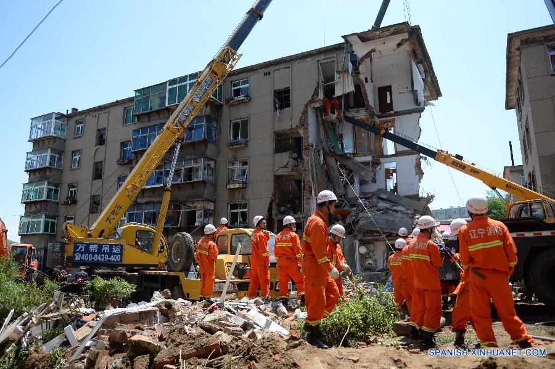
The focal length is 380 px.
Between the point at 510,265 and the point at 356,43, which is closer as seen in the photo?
the point at 510,265

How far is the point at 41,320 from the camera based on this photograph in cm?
756

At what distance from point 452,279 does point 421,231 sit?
3342mm

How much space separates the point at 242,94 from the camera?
23406mm

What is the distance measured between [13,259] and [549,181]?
21.6 metres

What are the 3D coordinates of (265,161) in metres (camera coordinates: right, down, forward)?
(-0.68, -1.32, 21.56)

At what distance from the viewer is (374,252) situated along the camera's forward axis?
685 inches

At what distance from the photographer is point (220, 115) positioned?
2366 cm

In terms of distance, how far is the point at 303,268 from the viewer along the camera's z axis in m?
5.50

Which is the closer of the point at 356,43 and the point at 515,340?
the point at 515,340

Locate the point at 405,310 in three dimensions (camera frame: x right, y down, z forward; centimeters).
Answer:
(299, 295, 895)

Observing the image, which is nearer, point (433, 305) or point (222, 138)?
point (433, 305)

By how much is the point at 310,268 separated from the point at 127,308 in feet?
12.3

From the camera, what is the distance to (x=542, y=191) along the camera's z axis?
16781mm

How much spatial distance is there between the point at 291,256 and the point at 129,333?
339cm

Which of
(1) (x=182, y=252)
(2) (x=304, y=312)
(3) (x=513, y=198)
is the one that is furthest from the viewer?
(3) (x=513, y=198)

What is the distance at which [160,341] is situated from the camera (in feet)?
18.5

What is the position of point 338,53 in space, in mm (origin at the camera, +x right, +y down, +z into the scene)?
(3268, -7066, 20609)

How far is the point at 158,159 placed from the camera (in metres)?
14.6

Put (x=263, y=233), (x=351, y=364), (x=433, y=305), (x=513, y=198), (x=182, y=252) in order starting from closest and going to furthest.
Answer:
(x=351, y=364) → (x=433, y=305) → (x=263, y=233) → (x=182, y=252) → (x=513, y=198)

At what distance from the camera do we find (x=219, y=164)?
2308 cm

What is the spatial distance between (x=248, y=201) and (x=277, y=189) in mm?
1789

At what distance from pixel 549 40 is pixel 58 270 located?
22754 mm
